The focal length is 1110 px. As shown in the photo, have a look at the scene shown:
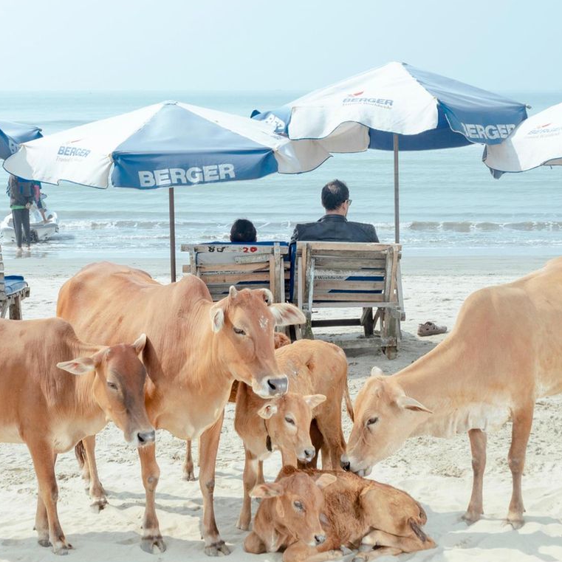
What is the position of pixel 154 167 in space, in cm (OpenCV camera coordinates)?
(-107, -96, 935)

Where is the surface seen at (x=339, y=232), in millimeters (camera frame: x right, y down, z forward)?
(538, -444, 10272)

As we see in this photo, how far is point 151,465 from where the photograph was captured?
230 inches

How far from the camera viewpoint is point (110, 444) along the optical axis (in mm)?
7766

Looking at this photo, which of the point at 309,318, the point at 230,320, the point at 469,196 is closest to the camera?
the point at 230,320

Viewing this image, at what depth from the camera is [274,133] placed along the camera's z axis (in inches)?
416

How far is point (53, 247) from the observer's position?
77.9ft

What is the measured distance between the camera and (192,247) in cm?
976

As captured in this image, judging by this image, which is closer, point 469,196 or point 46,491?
point 46,491

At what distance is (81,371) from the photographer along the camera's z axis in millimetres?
5364

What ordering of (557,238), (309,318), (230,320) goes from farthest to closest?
(557,238), (309,318), (230,320)

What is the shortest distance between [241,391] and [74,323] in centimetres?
142

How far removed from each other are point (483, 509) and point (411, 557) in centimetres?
84

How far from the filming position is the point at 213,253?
967cm

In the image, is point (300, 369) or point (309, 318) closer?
point (300, 369)

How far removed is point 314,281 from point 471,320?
3796 millimetres

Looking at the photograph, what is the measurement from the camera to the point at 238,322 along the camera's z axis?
5.37 metres

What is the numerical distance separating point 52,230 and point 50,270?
7.67m

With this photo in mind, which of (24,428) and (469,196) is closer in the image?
(24,428)

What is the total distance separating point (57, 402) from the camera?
564 centimetres

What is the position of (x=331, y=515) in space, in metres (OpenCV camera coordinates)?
(0.25, 1.17, 5.70)

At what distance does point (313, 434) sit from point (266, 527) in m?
0.92

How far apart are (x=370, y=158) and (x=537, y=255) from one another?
3279 centimetres
